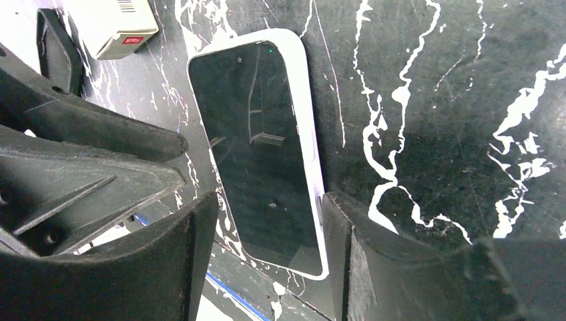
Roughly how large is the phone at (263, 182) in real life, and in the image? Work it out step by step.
Physical size ≈ 14.9 cm
Endpoints: (243, 35), (274, 264)
Size in the image = sqrt((274 - 243)^2 + (264 - 35)^2) = 231 px
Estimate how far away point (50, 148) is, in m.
0.135
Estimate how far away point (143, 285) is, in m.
0.067
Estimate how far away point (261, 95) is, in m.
0.153
